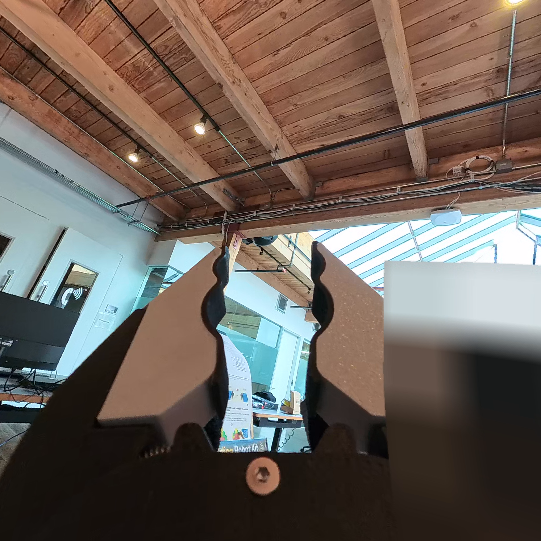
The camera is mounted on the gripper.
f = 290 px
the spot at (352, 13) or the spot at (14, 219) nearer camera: The spot at (352, 13)
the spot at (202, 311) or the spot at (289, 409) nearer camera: The spot at (202, 311)
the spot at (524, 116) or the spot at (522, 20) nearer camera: The spot at (522, 20)
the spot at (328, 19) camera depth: 2.04 meters
